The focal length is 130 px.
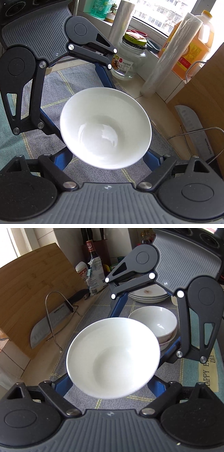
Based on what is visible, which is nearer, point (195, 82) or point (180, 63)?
point (195, 82)

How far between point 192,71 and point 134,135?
0.335 m

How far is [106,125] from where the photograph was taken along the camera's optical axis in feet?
0.560

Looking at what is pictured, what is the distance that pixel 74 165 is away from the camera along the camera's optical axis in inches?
8.75

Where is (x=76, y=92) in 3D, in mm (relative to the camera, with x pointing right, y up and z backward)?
(-94, 54, -332)

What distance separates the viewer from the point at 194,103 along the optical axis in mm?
275

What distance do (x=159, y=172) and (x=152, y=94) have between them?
1.177 feet

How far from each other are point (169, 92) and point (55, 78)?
1.201ft

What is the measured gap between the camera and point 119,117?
17.0 cm

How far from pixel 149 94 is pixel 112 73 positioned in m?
0.141

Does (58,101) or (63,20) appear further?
(58,101)

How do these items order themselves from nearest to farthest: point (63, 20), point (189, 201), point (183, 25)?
1. point (189, 201)
2. point (63, 20)
3. point (183, 25)

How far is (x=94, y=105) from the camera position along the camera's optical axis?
6.54 inches

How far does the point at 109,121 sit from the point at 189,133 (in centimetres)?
23.9

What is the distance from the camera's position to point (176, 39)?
0.842 ft

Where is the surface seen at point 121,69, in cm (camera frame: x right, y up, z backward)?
(3.1, 13.7, -39.4)

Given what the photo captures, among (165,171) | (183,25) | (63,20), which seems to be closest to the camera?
(165,171)

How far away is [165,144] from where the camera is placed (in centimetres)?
31.8

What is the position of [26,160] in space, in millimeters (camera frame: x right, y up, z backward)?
(-68, -38, -80)

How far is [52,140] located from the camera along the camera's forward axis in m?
0.236

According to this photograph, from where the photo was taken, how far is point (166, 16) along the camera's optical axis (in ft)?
1.381

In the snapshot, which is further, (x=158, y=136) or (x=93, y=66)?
(x=93, y=66)

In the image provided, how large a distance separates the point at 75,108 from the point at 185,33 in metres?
0.304
